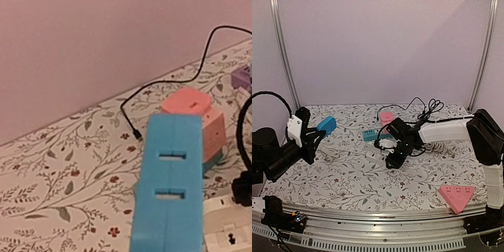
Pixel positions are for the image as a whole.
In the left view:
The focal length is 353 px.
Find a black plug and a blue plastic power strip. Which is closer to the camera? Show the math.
Black plug: pixel (251, 188), depth ~ 34.9 cm
Blue plastic power strip: pixel (167, 221), depth ~ 7.8 cm
Compare the depths: 7.8 < 34.9
Closer: blue plastic power strip
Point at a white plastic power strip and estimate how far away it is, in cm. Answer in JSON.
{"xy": [243, 231], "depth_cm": 40.3}
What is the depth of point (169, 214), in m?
0.080
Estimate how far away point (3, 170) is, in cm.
60.3
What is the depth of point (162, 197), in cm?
8.5
